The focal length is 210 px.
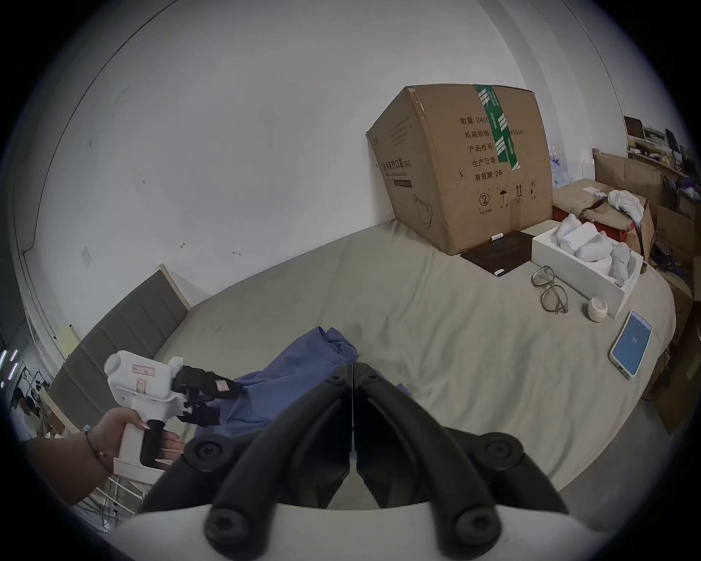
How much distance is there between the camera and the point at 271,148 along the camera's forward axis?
0.884 m

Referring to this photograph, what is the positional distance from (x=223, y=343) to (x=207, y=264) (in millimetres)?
761

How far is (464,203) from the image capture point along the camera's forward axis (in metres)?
0.505

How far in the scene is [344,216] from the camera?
1093 mm

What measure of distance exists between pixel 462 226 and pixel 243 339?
74.7 centimetres

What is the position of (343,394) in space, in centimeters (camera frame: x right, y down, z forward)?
(-0.3, 5.0, 8.3)

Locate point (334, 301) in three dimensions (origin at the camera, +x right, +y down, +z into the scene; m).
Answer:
(-0.045, 0.059, 0.586)

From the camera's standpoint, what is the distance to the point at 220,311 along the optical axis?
876 mm

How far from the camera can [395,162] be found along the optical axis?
28.22 inches

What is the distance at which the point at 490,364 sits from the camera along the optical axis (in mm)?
261

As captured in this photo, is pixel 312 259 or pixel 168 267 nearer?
pixel 312 259

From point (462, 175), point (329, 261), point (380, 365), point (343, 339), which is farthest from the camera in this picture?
point (329, 261)

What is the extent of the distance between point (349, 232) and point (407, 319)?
80.5 cm

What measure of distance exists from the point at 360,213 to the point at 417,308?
0.787 metres

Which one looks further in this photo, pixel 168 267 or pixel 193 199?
pixel 168 267

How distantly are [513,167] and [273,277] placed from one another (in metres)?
1.081

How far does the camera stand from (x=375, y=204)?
1080mm

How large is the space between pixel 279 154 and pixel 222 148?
337 millimetres

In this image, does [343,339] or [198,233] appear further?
[198,233]

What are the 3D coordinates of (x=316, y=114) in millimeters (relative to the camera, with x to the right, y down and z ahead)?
(-172, -852, 827)

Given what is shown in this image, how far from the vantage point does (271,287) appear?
87.1cm

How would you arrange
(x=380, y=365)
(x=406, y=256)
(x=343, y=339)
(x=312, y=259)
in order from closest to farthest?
(x=380, y=365)
(x=343, y=339)
(x=406, y=256)
(x=312, y=259)

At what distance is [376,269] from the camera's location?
2.161 ft
